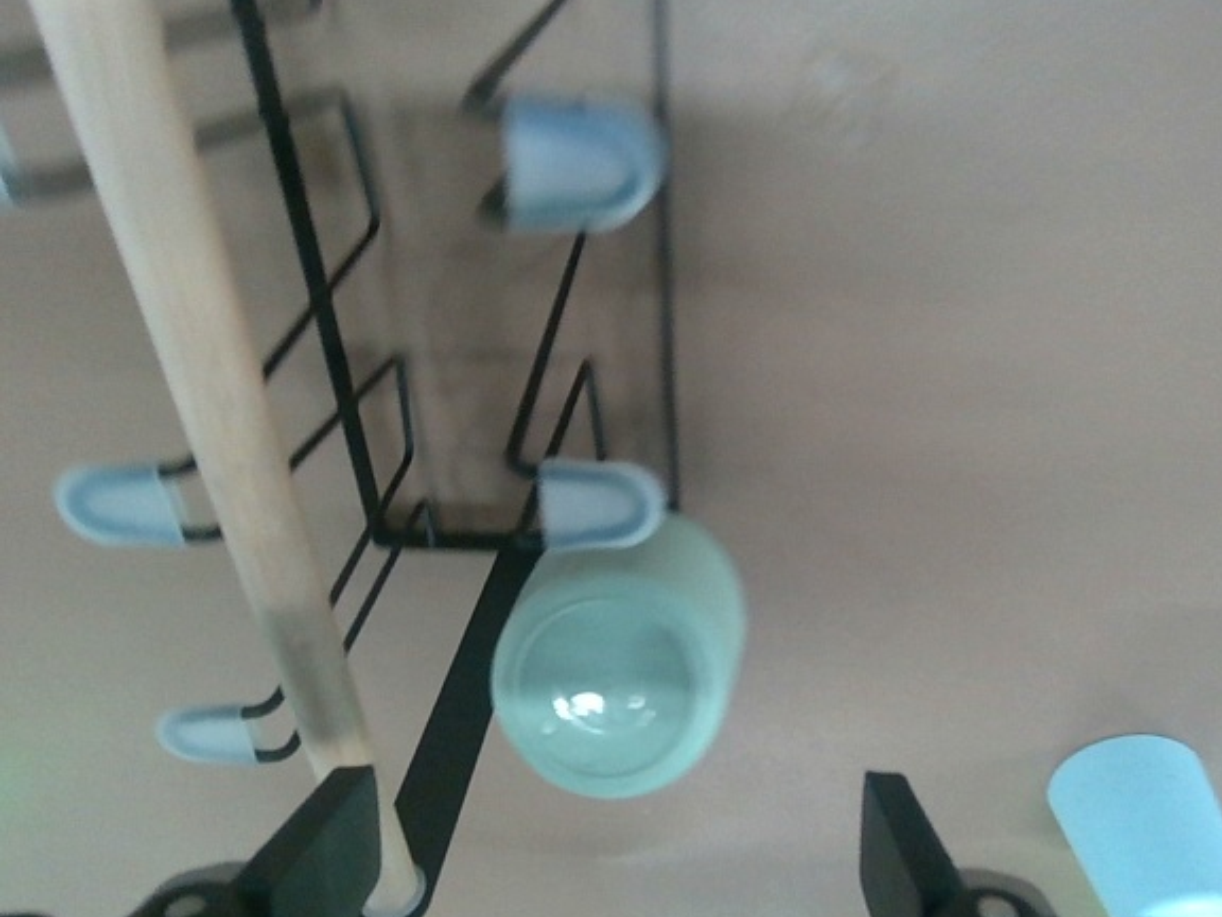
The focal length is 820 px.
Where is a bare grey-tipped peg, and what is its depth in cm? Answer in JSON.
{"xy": [601, 504], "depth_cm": 16.8}
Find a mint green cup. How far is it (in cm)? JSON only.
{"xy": [620, 659], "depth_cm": 20.0}
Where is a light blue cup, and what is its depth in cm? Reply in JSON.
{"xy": [1157, 845], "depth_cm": 36.6}
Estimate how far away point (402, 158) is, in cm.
27.6
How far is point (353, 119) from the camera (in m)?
0.270
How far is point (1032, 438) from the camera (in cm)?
32.0
